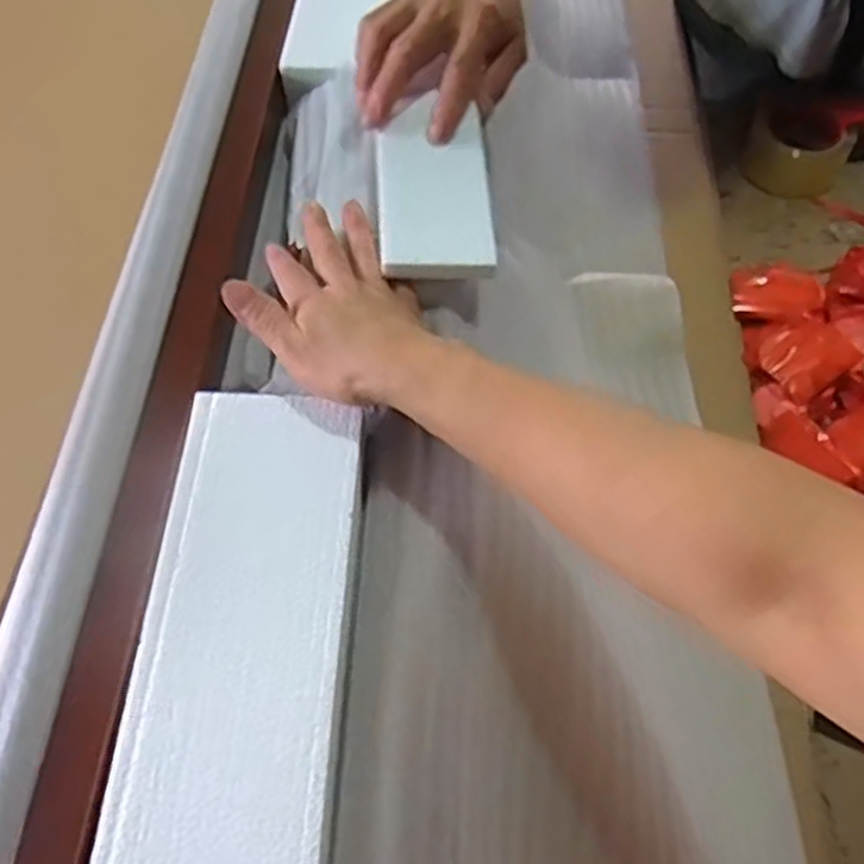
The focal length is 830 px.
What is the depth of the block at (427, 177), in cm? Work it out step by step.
Endpoints: (428, 91), (450, 280)
Physical size ≈ 11.9 cm
Size in pixels = √((450 − 428)² + (280 − 91)²) = 190 px
Depth = focal length × physical size / size in pixels = 830 × 11.9 / 190 = 52.0 cm
